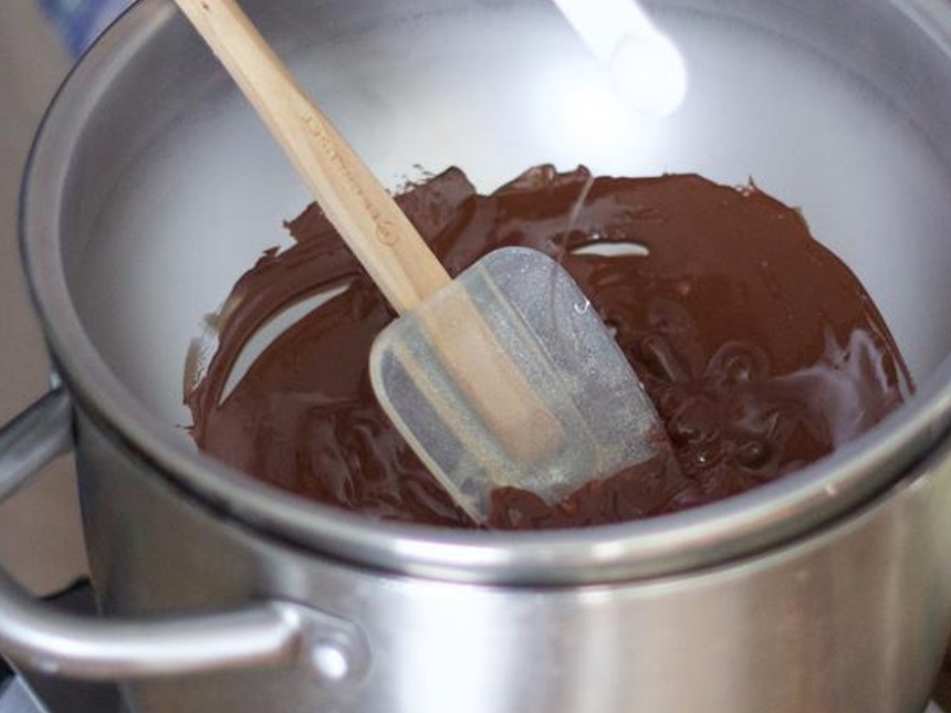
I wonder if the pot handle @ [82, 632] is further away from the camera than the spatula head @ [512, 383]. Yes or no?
No.
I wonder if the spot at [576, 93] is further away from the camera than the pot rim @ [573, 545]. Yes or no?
Yes.
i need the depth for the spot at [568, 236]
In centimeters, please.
About 80.3 centimeters.
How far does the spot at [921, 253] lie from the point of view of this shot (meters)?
Somewhere near 0.769 meters.
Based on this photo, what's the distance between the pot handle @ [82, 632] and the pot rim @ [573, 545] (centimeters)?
9.7 centimeters
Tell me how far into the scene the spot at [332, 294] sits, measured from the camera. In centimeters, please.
78.7 centimeters or so.
